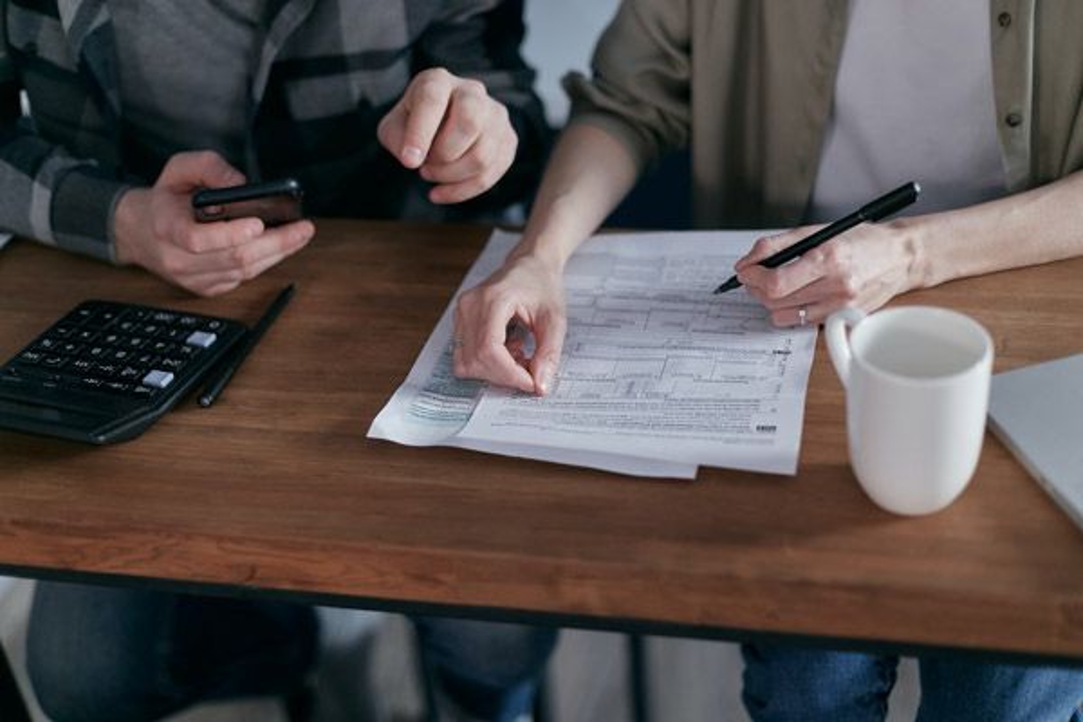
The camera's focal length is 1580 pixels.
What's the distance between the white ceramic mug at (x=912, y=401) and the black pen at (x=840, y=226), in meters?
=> 0.215 meters
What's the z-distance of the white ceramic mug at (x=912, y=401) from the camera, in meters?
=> 0.811 meters
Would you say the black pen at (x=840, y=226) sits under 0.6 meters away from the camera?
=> nope
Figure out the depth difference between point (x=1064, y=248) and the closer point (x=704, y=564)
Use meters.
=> 0.213 meters
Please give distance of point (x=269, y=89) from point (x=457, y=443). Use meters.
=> 0.476 meters
